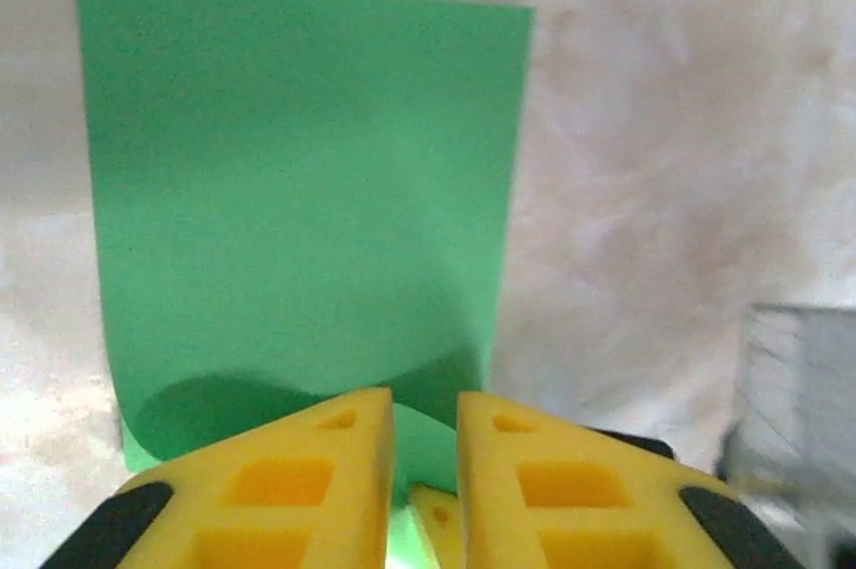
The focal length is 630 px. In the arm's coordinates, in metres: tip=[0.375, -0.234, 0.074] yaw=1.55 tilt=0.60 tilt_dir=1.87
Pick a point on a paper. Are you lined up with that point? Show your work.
Paper: pixel (304, 204)
Going straight down, the gripper lands at: (282, 281)
Offset right in the image: about 0.007 m
Offset up in the image: about 0.017 m
Image right, in the arm's axes = (cos(yaw), sin(yaw)) = (cos(1.55), sin(1.55)) = (0.021, 1.000)
Image up, in the arm's axes = (-sin(yaw), cos(yaw)) = (-1.000, 0.021)
Move = offset right * image right + offset up * image up = 0.007 * (0.021, 1.000) + 0.017 * (-1.000, 0.021) = (-0.017, 0.007) m
Goal = tip + move = (0.375, -0.234) + (-0.017, 0.007) = (0.358, -0.227) m
Distance to move = sqrt((-0.017)^2 + 0.007^2) = 0.018 m
Lined up (within 0.02 m)? 0.018 < 0.02, so yes
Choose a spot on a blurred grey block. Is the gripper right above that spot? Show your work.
Blurred grey block: pixel (821, 410)
Going straight down, the gripper lands at: (282, 281)
Offset right in the image: about 0.055 m
Offset up in the image: about -0.001 m
Image right, in the arm's axes = (cos(yaw), sin(yaw)) = (cos(1.55), sin(1.55)) = (0.021, 1.000)
Image up, in the arm's axes = (-sin(yaw), cos(yaw)) = (-1.000, 0.021)
Move = offset right * image right + offset up * image up = 0.055 * (0.021, 1.000) + (-0.001) * (-1.000, 0.021) = (0.002, 0.055) m
Goal = tip + move = (0.375, -0.234) + (0.002, 0.055) = (0.377, -0.179) m
Distance to move = sqrt(0.002^2 + 0.055^2) = 0.055 m
Lined up (within 0.02 m)? 0.055 >= 0.02, so no
